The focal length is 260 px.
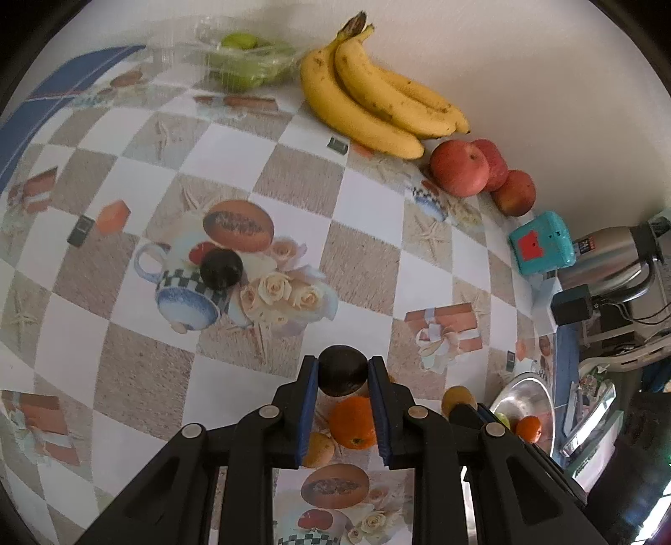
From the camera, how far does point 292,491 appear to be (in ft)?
0.448

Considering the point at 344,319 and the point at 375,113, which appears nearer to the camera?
the point at 344,319

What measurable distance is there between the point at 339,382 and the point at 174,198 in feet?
0.562

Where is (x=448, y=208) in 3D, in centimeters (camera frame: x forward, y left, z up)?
(27.2, -12.8, 10.2)

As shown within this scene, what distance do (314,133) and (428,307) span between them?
200mm

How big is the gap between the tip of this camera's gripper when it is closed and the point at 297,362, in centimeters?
4.5

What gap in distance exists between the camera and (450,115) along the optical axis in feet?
0.782

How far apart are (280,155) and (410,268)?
5.98 inches

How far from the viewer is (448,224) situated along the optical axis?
262 millimetres

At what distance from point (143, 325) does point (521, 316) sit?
407mm

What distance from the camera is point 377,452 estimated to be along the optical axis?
16.8 centimetres

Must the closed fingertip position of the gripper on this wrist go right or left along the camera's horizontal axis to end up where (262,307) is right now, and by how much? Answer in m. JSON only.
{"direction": "left", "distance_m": 0.051}

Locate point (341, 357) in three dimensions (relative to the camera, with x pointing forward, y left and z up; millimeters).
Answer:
(127, -1, -31)

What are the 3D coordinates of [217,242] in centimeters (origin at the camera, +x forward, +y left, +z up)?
(16.1, 8.5, 3.6)

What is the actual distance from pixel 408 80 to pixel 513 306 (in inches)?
12.31

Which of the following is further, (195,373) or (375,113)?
(375,113)

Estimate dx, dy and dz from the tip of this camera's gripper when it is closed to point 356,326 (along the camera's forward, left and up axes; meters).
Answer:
(0.057, -0.012, 0.012)

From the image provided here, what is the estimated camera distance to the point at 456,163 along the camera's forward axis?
24.1 cm

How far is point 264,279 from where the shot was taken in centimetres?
16.9

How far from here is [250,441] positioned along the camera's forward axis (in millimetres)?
61

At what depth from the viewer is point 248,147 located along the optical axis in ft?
0.609

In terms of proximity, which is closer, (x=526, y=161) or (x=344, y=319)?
(x=344, y=319)

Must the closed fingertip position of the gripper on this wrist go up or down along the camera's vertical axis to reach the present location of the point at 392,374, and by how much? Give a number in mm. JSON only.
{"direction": "down", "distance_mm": 26}

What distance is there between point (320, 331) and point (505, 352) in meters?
0.231

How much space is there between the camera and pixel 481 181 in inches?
9.79

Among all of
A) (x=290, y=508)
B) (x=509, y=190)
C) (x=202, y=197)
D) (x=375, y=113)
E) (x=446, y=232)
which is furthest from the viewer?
(x=509, y=190)

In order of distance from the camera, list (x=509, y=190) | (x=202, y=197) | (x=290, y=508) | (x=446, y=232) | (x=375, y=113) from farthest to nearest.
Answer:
(x=509, y=190), (x=446, y=232), (x=375, y=113), (x=202, y=197), (x=290, y=508)
